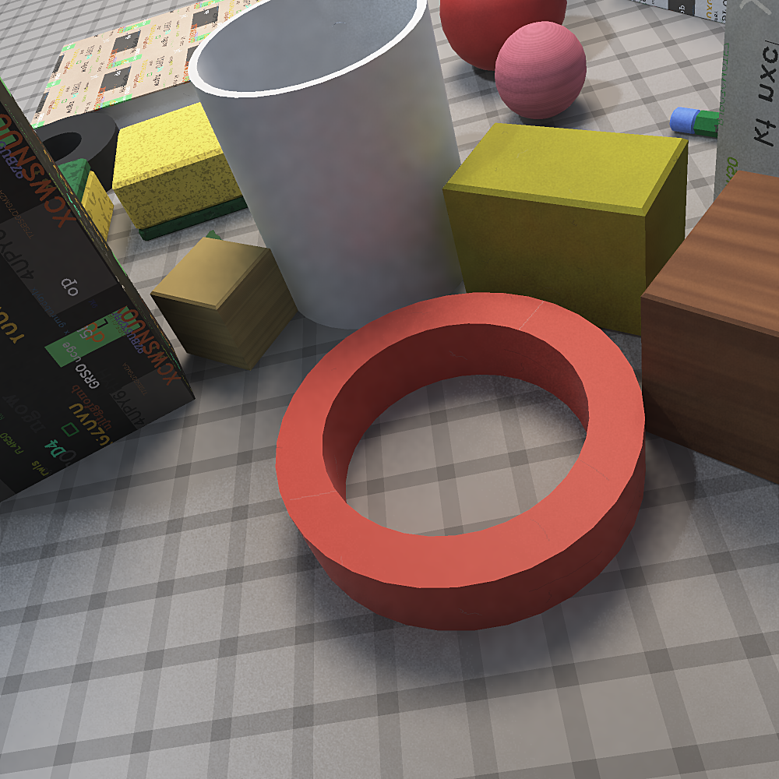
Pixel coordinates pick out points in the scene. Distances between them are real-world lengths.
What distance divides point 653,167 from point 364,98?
87mm

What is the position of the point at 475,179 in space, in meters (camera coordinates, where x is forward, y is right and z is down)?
(0.246, 0.027, -0.066)

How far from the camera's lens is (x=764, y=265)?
0.611 ft

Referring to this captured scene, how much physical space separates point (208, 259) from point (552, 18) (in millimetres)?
203

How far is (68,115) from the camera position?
44.5cm

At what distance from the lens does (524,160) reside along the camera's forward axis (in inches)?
9.70

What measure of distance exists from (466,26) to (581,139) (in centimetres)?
14.9

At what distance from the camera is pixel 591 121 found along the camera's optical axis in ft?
1.13

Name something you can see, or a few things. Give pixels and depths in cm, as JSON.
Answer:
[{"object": "cube", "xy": [226, 301], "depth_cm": 26.9}, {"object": "ball", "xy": [541, 70], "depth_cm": 32.5}]

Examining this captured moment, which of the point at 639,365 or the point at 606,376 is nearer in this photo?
the point at 606,376

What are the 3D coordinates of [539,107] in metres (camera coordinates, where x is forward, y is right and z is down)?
(0.336, 0.065, -0.122)

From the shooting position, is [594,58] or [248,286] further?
[594,58]

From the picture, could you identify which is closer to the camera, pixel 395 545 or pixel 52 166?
pixel 395 545

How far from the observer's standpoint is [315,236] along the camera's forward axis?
260 millimetres

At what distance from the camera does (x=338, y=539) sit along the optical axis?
20.2 cm

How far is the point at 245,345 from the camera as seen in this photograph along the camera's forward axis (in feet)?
0.93

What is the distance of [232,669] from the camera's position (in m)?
0.21

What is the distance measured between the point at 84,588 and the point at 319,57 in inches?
8.03
